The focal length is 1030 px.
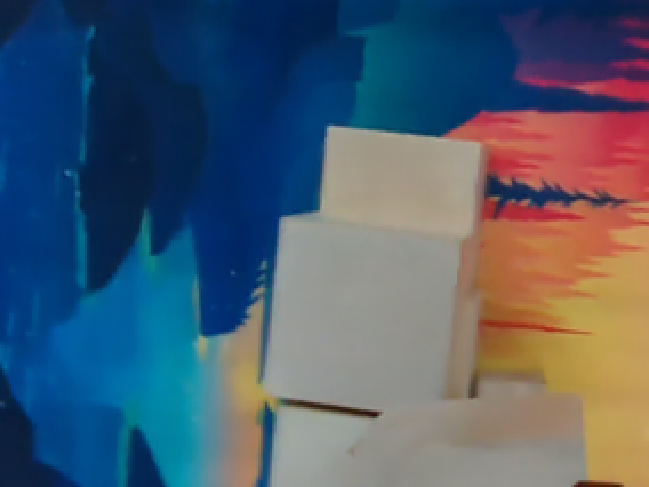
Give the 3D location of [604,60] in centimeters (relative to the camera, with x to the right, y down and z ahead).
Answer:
(11.9, -7.9, 43.1)

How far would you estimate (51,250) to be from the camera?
0.486 meters

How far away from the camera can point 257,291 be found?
18.42 inches

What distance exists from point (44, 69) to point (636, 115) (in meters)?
0.261

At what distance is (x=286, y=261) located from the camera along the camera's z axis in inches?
13.41

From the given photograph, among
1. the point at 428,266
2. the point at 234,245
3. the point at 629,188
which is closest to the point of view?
the point at 428,266

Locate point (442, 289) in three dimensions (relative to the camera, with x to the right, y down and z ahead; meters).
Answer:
(0.038, 0.015, 0.331)

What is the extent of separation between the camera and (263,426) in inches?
18.53

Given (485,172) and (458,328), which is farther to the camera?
(485,172)

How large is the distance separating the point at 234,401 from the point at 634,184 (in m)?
0.202

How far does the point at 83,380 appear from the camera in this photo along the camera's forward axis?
48.6 cm

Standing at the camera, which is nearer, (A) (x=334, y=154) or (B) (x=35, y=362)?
(A) (x=334, y=154)

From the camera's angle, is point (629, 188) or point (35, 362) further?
point (35, 362)

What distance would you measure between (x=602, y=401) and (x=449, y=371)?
0.134m

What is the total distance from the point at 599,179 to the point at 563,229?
27 mm

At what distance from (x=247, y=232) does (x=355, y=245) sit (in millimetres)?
138

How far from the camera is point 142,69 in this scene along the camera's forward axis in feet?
1.548

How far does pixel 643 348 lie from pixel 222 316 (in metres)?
0.187

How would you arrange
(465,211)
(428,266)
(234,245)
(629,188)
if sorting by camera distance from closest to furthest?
(428,266) → (465,211) → (629,188) → (234,245)

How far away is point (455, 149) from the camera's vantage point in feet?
1.272

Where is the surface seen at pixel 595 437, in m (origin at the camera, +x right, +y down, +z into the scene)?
(0.118, 0.085, 0.441)

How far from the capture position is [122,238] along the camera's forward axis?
0.479m

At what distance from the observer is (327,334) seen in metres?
0.339
